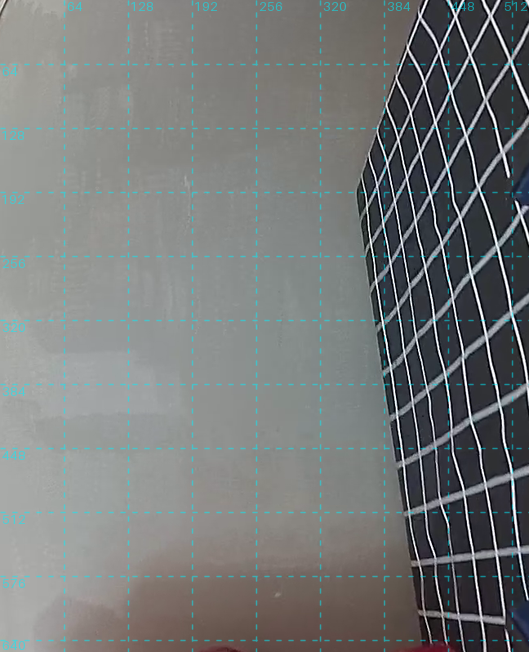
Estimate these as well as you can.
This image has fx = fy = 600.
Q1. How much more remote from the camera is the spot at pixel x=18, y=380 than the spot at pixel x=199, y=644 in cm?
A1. 9.6 cm.

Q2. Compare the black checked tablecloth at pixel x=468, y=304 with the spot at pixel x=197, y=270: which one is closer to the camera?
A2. The black checked tablecloth at pixel x=468, y=304.

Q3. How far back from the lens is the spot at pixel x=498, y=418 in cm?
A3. 35.6 cm.

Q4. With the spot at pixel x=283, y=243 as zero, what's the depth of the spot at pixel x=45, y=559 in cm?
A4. -14.9 cm.

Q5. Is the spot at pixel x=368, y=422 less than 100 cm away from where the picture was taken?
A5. Yep.

